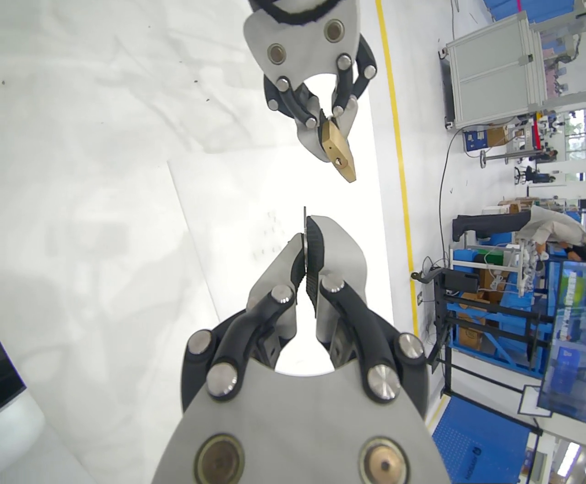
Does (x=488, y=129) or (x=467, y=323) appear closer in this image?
(x=467, y=323)

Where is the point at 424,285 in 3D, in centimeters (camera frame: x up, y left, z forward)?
(-58.9, -138.3, 236.5)

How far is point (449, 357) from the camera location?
264.1 cm

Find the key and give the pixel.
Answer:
(304,219)

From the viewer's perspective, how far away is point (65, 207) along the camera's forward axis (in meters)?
0.190

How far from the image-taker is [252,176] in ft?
0.999

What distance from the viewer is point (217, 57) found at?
267 mm

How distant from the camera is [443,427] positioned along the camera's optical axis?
7.934ft

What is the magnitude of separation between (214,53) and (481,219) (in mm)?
3327

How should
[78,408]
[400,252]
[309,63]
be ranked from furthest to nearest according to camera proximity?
1. [400,252]
2. [78,408]
3. [309,63]

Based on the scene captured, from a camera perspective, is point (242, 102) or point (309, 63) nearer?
point (309, 63)

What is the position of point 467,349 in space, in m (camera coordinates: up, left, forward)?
(-1.311, -1.868, 2.309)

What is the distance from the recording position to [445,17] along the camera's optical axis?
104.33 inches

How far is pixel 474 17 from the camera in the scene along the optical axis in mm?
3598

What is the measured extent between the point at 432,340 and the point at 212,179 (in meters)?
3.203

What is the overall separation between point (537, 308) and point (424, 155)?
1971 millimetres

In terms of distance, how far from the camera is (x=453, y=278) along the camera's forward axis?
6.626ft

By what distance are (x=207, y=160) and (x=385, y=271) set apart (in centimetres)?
45.1
